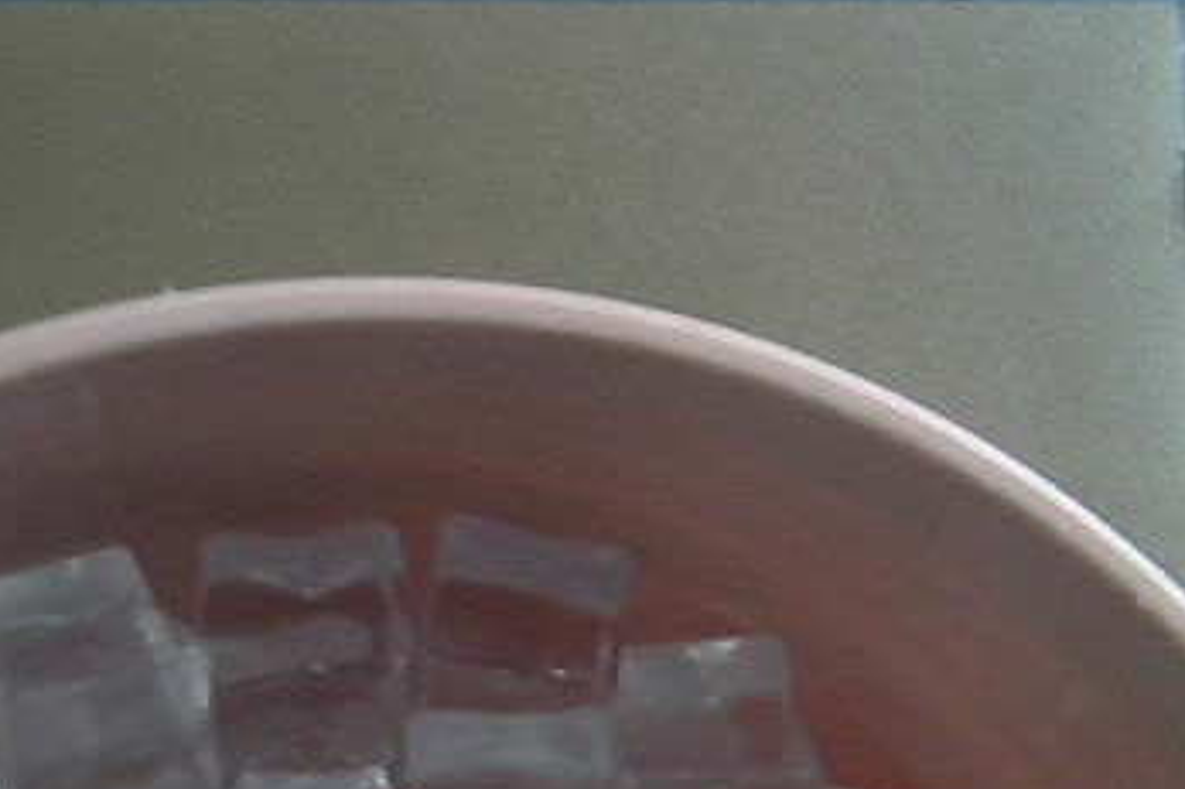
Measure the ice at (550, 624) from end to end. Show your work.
Real size ≈ 2.2 cm
Edge pixels: (428, 607), (621, 635)
Size in pixels = sqrt((621 - 428)^2 + (635 - 607)^2) = 195 px
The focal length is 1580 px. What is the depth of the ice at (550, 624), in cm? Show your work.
Depth = focal length * real size / size in pixels = 1580 * 2.2 / 195 = 17.8 cm
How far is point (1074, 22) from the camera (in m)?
0.24
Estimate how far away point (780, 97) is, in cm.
23.3
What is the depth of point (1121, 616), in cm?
13.8
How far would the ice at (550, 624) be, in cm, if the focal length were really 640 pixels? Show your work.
Depth = focal length * real size / size in pixels = 640 * 2.2 / 195 = 7.2 cm
